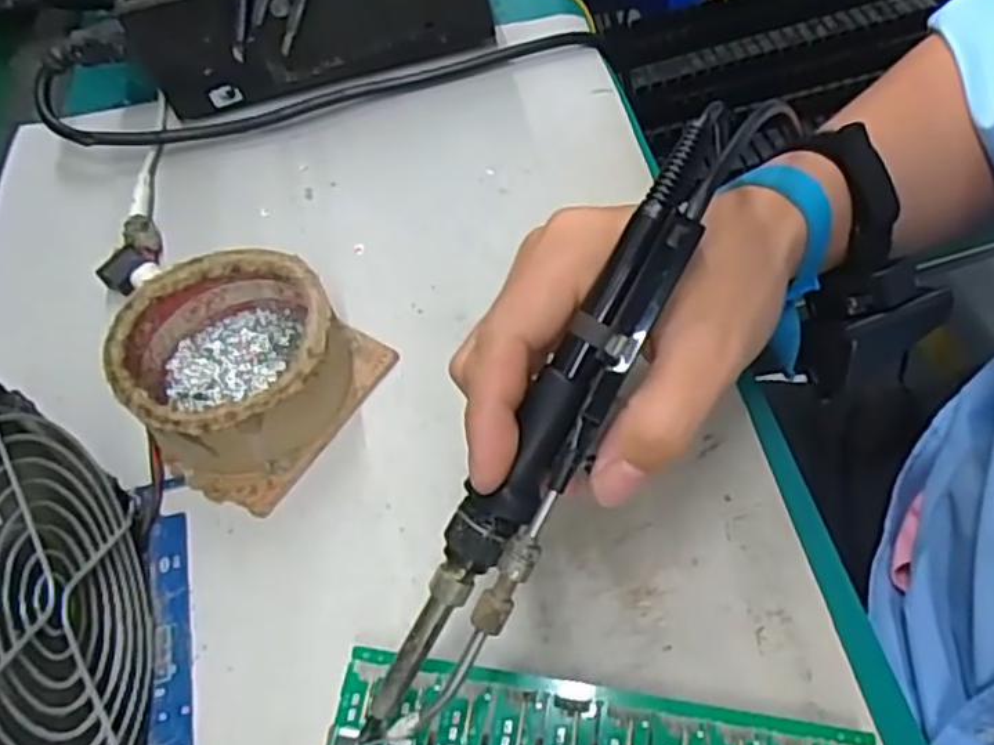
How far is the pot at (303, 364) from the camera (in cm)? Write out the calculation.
Opposite edges: (138, 274), (333, 440)
Physical size across the line of sight ≈ 10.3 cm
Size in the image = sqrt((333 - 138)^2 + (440 - 274)^2) = 256 px
Focal length ≈ 830 px
Depth = focal length * physical size / size in the image = 830 * 10.3 / 256 = 33.4 cm
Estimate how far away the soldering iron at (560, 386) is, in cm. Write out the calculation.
Opposite edges: (760, 105), (379, 742)
Physical size across the line of sight ≈ 22.8 cm
Size in the image = sqrt((760 - 379)^2 + (742 - 105)^2) = 742 px
Depth = focal length * physical size / size in the image = 830 * 22.8 / 742 = 25.5 cm
